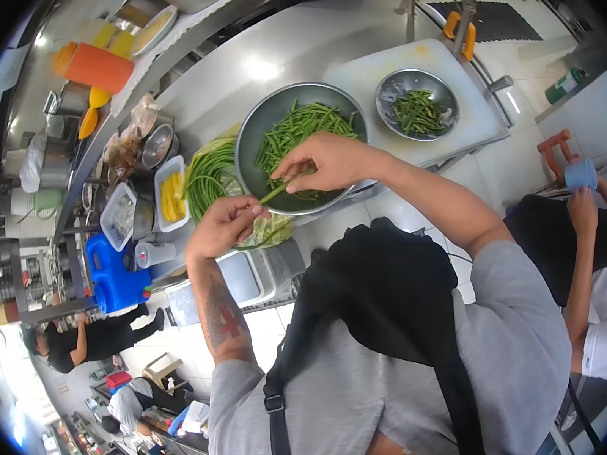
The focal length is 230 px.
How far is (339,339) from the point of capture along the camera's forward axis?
0.252 m

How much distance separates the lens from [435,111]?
0.428m

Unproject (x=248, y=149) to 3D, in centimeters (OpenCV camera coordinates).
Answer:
(-13.8, -19.7, 55.0)

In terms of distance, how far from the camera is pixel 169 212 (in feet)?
2.187

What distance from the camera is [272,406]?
0.622 feet

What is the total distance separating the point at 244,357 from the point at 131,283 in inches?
24.77

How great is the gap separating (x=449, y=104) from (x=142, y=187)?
0.992 m

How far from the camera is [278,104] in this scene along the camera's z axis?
529 millimetres

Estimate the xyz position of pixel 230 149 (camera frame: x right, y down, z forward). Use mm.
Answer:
(-211, -224, 617)

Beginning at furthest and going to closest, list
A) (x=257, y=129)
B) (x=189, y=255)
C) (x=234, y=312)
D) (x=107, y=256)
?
(x=107, y=256) > (x=257, y=129) > (x=234, y=312) > (x=189, y=255)

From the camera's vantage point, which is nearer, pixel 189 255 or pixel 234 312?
pixel 189 255

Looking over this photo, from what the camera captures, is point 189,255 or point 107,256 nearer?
point 189,255

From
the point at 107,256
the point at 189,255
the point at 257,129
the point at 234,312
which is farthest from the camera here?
the point at 107,256

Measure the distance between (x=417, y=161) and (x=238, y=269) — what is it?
2.493 ft

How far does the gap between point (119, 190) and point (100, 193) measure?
0.422 m

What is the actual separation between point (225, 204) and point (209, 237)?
5.5 cm

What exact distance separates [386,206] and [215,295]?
1.244 metres

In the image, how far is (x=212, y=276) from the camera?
14.06 inches

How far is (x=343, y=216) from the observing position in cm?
131.8

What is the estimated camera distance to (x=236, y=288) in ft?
2.994

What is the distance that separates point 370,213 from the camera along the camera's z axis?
1342 millimetres

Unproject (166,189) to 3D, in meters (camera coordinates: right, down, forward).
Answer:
(-0.447, -0.129, 0.660)

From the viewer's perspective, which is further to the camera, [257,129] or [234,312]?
[257,129]
